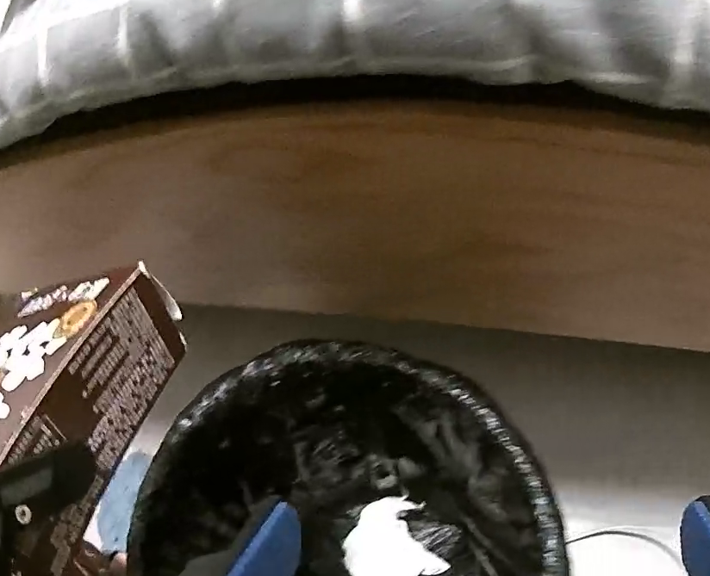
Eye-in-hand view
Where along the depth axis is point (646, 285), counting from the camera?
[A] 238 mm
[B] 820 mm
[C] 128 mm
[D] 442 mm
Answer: A
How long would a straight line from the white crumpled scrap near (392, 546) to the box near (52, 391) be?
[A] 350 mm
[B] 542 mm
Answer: A
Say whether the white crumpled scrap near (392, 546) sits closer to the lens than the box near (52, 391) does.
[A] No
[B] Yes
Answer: A
